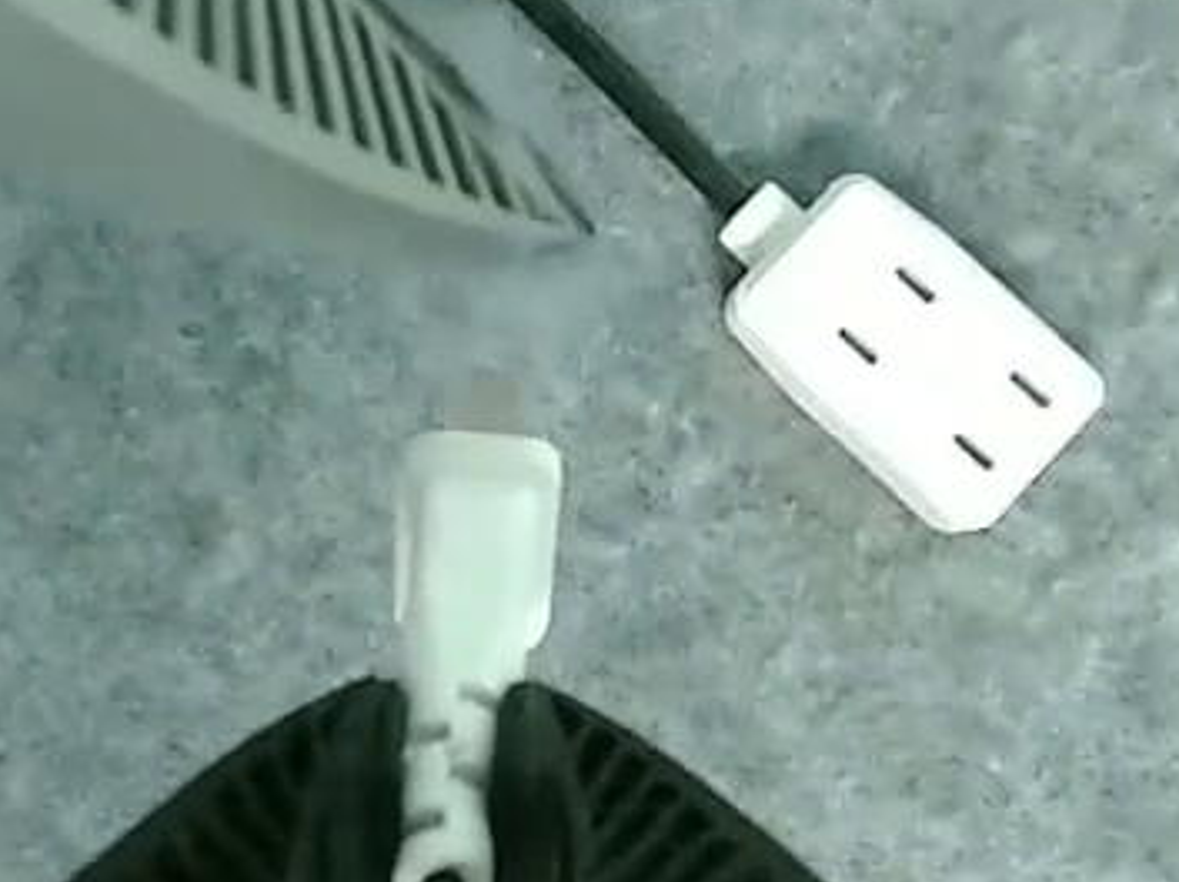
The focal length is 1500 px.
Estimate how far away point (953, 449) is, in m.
0.209
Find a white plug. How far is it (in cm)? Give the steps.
Position in the image: (863, 309)
Opposite edges: (746, 203), (1039, 472)
Apparent span = sqrt((1039 - 746)^2 + (472 - 203)^2) = 398 px
Actual span ≈ 5.6 cm
Distance = focal length * actual span / apparent span = 1500 * 5.6 / 398 = 21.1 cm
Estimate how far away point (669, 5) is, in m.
0.223
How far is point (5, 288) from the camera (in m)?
0.219
